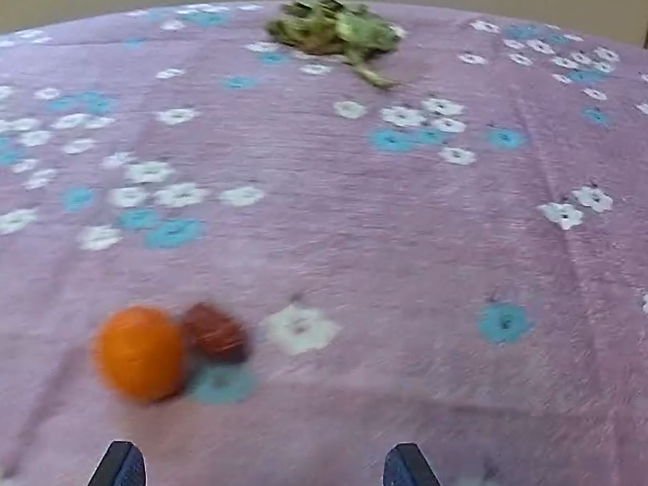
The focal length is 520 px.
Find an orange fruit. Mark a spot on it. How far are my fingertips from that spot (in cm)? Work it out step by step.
Where the fingertips would meet: at (262, 462), depth ~ 12.9 cm
Orange fruit: at (138, 344), depth ~ 17.6 cm
Forward = object depth - fingertip depth = 17.6 - 12.9 = 4.7 cm
Right of the fingertips ~ -4.3 cm
Down from the fingertips ~ -2.8 cm
Distance = sqrt(forward**2 + right**2 + down**2) = sqrt(4.7**2 + (-4.3)**2 + (-2.8)**2) = 7.0 cm
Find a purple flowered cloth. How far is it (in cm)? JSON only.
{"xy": [455, 261], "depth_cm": 22.7}
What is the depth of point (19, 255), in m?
0.26
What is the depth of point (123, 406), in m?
0.19
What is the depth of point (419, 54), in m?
0.37
